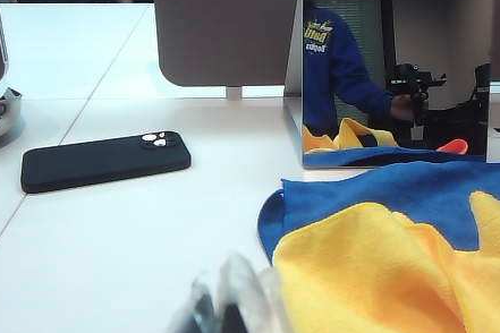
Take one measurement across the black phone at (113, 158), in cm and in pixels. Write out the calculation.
Physical size ≈ 15.9 cm
Opposite edges: (21, 173), (186, 148)
Size in the image = sqrt((186 - 21)^2 + (173 - 148)^2) = 167 px
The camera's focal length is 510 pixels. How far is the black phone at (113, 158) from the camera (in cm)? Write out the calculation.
Depth = focal length * physical size / size in the image = 510 * 15.9 / 167 = 48.6 cm
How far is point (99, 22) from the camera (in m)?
1.148
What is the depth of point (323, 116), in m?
0.541
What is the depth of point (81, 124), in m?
0.630
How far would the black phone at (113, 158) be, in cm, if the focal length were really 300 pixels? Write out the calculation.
Depth = focal length * physical size / size in the image = 300 * 15.9 / 167 = 28.6 cm
